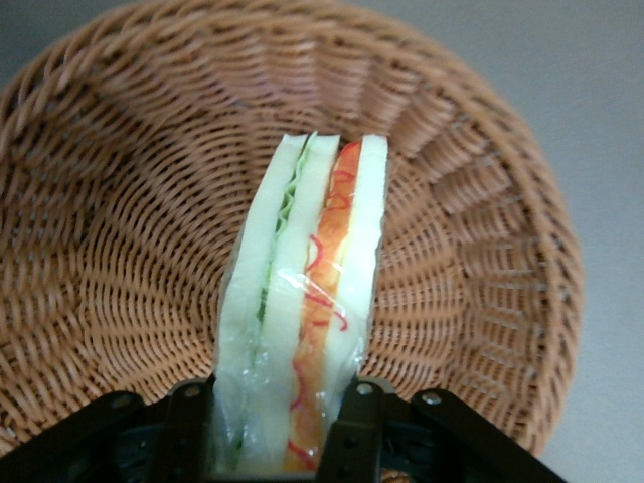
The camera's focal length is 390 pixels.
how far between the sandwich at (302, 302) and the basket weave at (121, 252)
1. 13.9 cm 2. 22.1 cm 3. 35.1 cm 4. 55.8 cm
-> 1
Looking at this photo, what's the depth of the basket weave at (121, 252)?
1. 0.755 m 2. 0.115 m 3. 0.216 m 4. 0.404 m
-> 3
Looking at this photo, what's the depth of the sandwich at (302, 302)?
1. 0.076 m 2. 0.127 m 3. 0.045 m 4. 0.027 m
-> 2
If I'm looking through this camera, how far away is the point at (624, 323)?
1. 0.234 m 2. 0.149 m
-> 1
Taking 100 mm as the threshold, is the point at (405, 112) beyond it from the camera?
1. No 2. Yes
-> 2
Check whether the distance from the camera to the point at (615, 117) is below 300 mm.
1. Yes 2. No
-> 1
